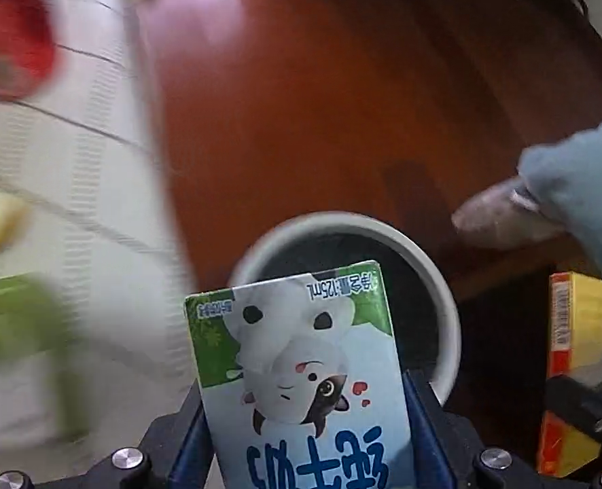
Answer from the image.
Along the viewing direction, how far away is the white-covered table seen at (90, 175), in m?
0.227 m
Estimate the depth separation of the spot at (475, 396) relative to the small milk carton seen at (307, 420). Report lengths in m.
0.616 m
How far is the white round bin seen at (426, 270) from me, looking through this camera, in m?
0.455 m
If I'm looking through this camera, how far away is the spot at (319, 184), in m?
0.775 m
